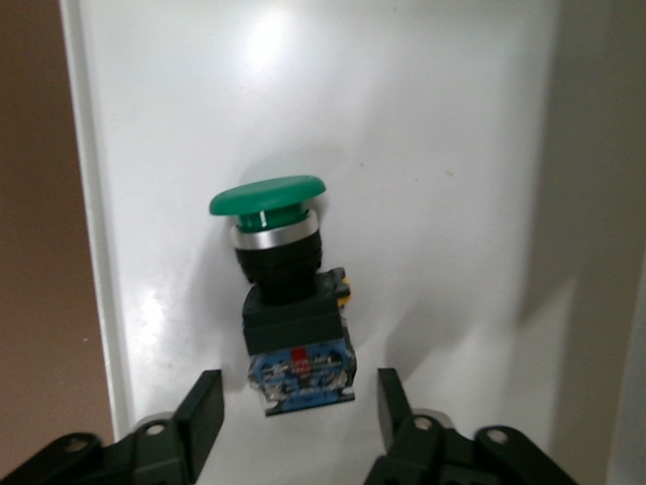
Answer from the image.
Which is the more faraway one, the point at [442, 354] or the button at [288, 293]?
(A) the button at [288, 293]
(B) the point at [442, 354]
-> B
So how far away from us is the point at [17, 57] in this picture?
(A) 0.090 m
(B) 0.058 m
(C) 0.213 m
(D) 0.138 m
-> C
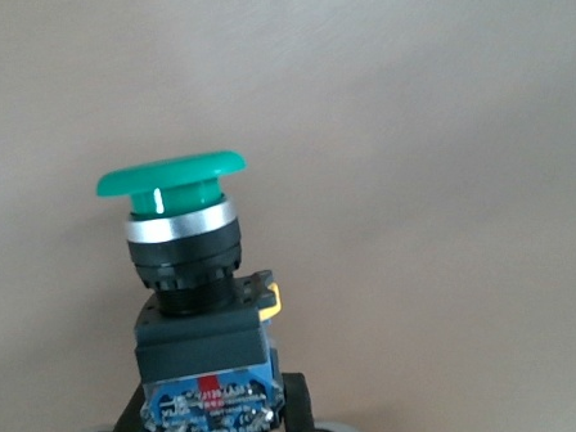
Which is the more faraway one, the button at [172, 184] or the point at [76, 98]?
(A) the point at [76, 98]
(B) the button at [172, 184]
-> A
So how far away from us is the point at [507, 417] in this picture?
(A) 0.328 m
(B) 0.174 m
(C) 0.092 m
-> A
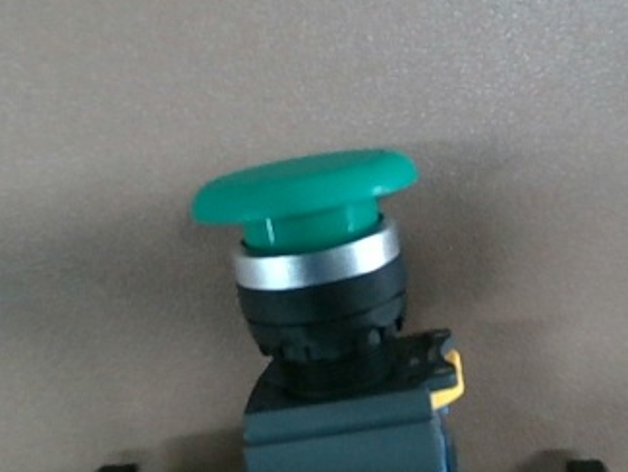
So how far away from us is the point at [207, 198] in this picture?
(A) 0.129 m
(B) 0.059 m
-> A
